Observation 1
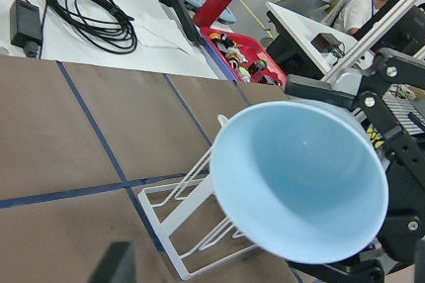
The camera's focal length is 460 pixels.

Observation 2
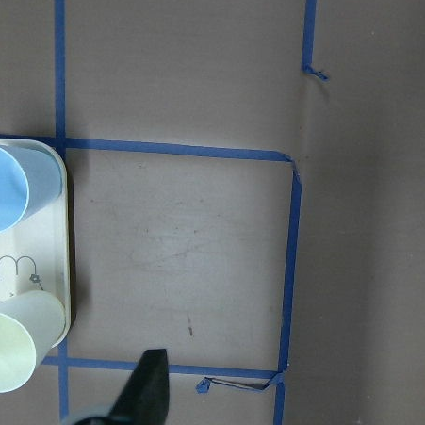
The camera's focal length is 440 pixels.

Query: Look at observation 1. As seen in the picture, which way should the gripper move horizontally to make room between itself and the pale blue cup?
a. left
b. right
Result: a.
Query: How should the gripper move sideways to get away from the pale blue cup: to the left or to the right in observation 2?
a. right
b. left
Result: a.
